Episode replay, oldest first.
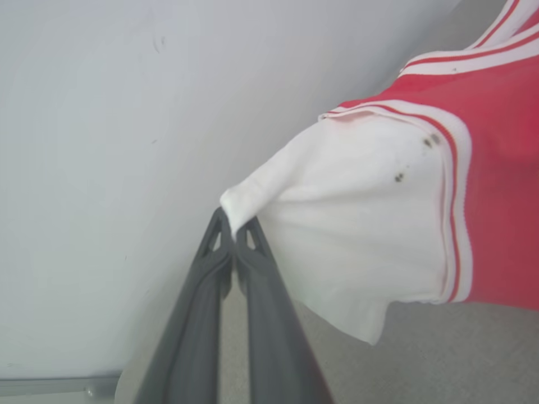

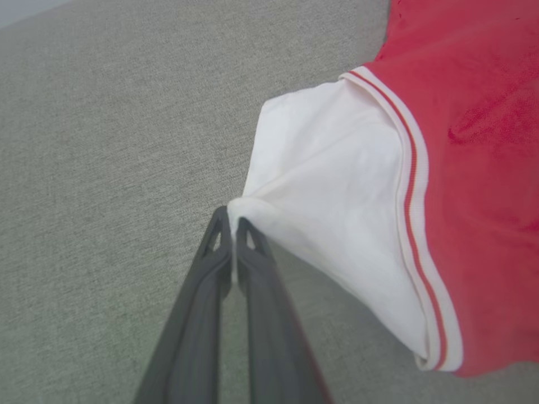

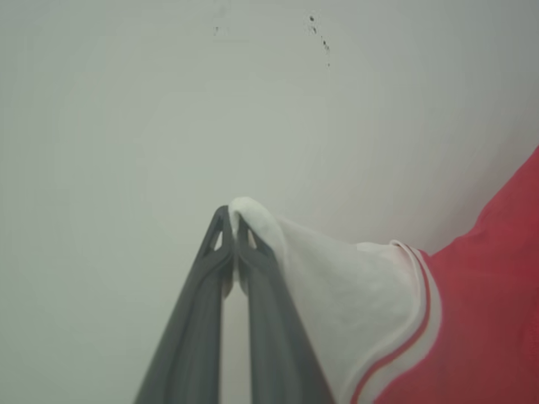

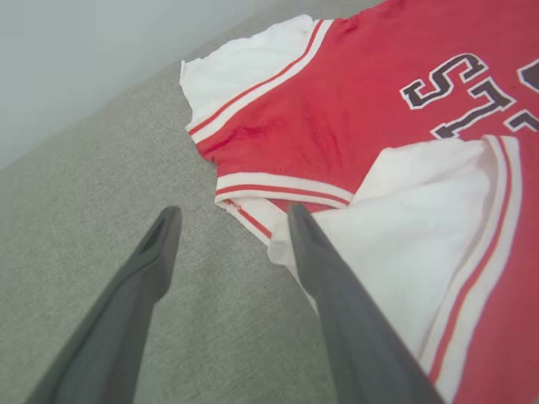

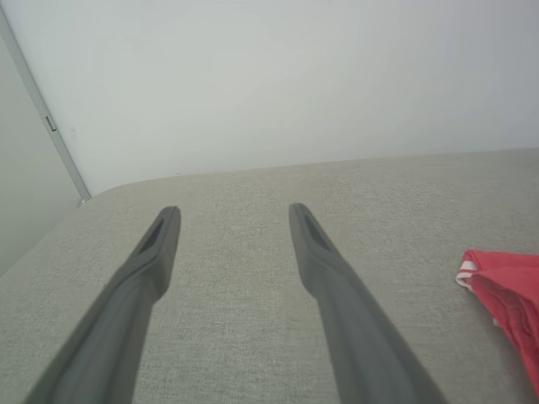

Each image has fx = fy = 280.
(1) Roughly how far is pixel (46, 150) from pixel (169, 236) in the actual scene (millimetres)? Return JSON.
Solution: {"answer_mm": 721}
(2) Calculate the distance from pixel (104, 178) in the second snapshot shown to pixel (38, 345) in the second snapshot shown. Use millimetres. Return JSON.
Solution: {"answer_mm": 97}
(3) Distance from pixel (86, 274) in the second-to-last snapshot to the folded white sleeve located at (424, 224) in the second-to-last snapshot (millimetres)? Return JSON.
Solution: {"answer_mm": 214}
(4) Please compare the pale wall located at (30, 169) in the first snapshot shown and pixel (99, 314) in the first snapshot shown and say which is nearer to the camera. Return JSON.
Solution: {"answer": "pale wall located at (30, 169) in the first snapshot shown"}
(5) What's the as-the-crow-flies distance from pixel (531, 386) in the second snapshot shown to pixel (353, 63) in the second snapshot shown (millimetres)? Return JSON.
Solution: {"answer_mm": 202}
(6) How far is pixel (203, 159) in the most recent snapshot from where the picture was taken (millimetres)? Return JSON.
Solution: {"answer_mm": 665}
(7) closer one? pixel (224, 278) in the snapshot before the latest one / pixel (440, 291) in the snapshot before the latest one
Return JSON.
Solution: {"answer": "pixel (440, 291) in the snapshot before the latest one"}
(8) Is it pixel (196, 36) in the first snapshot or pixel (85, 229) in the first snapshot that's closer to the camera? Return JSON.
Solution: {"answer": "pixel (196, 36) in the first snapshot"}
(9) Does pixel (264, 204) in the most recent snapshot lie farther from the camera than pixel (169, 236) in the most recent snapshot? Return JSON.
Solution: {"answer": true}
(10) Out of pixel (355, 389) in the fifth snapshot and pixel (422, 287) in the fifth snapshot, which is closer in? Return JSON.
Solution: {"answer": "pixel (355, 389) in the fifth snapshot"}
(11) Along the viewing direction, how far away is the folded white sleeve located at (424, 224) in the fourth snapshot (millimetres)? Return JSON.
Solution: {"answer_mm": 147}
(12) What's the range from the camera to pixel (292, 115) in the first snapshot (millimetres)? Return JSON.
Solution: {"answer_mm": 528}
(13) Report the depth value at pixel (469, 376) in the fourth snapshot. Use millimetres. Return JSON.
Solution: {"answer_mm": 119}
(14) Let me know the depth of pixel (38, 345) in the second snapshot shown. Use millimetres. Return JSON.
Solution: {"answer_mm": 131}
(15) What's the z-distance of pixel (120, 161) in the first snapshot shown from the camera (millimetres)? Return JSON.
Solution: {"answer_mm": 405}
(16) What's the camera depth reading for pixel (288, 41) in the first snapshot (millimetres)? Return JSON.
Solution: {"answer_mm": 431}
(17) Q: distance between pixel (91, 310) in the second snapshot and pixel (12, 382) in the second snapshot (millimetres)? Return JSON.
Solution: {"answer_mm": 52}
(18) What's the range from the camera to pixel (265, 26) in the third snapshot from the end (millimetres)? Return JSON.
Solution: {"answer_mm": 345}
